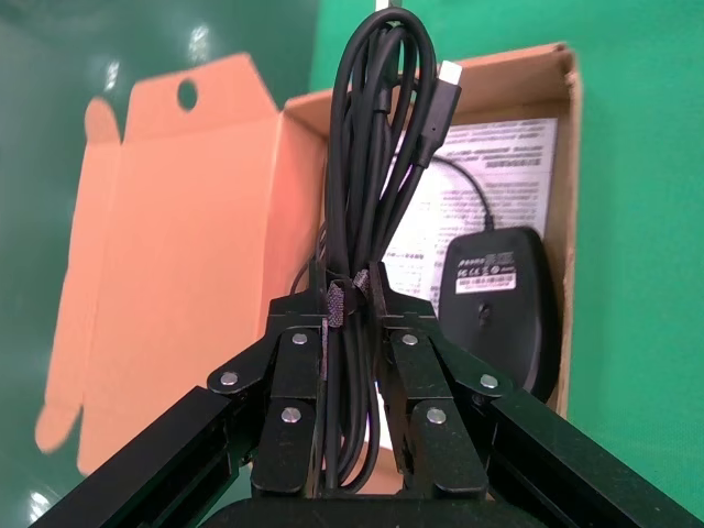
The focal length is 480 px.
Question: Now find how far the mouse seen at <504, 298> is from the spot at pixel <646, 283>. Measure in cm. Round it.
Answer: 8 cm

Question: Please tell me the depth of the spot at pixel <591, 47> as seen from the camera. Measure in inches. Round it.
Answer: 11 in

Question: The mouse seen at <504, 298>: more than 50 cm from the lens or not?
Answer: Nope

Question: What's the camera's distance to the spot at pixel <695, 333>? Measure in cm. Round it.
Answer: 24 cm

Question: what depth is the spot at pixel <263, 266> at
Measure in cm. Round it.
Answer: 30 cm

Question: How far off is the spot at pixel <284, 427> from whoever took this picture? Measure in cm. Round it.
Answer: 9 cm

